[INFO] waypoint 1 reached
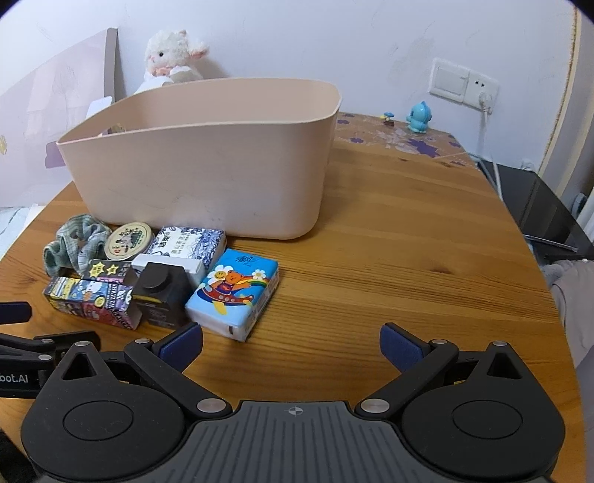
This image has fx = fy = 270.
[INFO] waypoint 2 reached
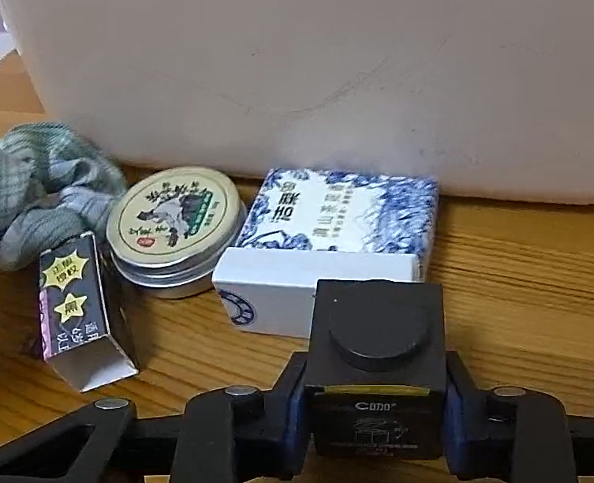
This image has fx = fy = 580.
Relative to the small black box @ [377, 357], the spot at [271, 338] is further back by 78 mm.
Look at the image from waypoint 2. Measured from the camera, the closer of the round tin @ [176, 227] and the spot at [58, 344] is the spot at [58, 344].
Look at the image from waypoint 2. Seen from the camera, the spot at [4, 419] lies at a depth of 181 mm.
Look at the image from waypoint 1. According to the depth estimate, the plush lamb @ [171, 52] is 405 mm from the camera.
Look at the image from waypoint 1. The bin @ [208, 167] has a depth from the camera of 198 mm.
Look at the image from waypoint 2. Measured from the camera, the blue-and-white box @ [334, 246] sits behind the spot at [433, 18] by 27 mm.
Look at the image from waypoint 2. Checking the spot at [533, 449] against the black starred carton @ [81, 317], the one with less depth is the spot at [533, 449].
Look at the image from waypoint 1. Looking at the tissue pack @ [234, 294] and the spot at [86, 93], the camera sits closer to the tissue pack @ [234, 294].
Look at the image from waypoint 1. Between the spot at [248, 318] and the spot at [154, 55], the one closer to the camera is the spot at [248, 318].
